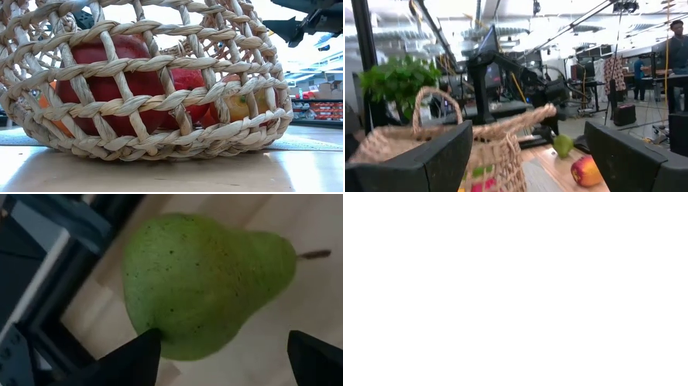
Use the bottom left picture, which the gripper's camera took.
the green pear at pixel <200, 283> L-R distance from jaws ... 1.2 centimetres left
